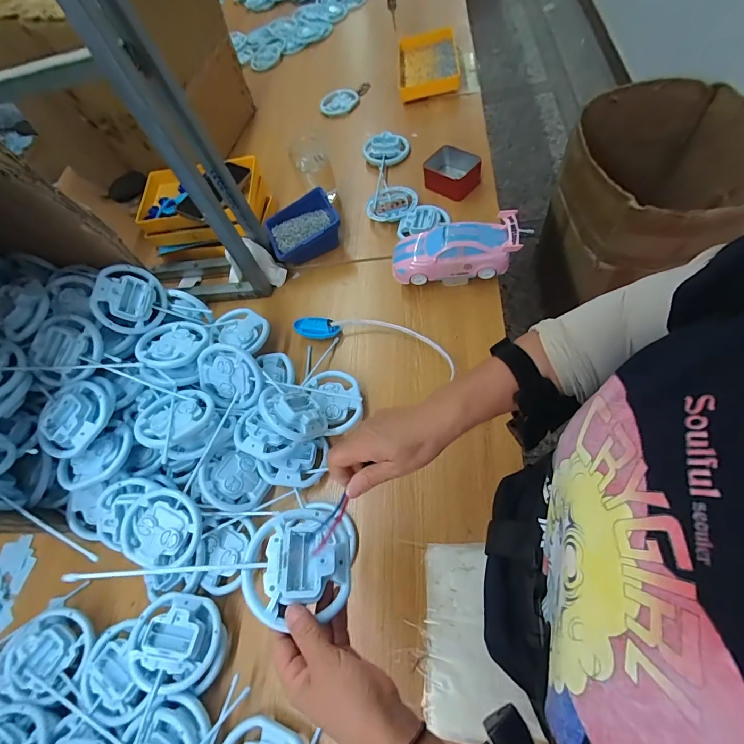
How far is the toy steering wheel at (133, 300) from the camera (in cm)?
59.2
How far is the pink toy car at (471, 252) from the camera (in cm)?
64.1
